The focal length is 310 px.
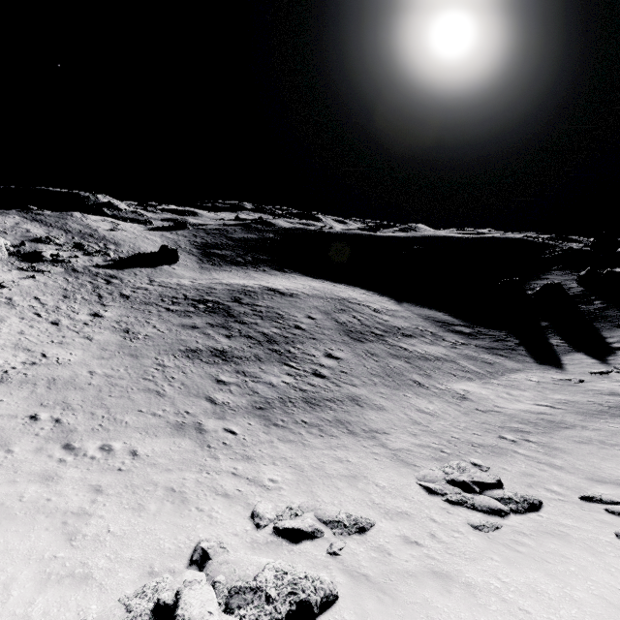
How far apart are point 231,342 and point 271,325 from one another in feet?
15.5

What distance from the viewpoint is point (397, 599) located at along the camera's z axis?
653 cm

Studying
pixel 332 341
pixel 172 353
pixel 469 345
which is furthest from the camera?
pixel 469 345

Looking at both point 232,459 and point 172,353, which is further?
point 172,353

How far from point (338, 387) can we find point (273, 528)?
1114 centimetres

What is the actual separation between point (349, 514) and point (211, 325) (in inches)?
799

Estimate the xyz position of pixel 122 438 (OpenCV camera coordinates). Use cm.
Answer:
(-742, 508, 1227)

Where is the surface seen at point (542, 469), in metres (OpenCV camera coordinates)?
(9.11, 6.23, 12.12)

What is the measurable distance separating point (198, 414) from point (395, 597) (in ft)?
36.1

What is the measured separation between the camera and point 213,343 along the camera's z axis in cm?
2323

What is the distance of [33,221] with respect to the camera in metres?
44.6

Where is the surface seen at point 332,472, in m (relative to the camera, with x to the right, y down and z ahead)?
(0.85, 6.05, 11.55)

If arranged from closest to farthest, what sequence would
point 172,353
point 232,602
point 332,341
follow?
1. point 232,602
2. point 172,353
3. point 332,341

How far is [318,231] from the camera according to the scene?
79375 mm

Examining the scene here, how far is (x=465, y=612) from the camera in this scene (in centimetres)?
618

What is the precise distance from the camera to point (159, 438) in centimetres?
1265

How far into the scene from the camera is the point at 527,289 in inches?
1564

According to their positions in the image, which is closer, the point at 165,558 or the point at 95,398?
the point at 165,558

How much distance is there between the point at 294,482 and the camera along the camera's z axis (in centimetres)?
1072

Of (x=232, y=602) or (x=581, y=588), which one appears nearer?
(x=232, y=602)

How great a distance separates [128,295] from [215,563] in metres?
30.3

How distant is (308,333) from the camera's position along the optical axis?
26.7 metres

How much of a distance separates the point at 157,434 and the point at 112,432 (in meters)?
1.68
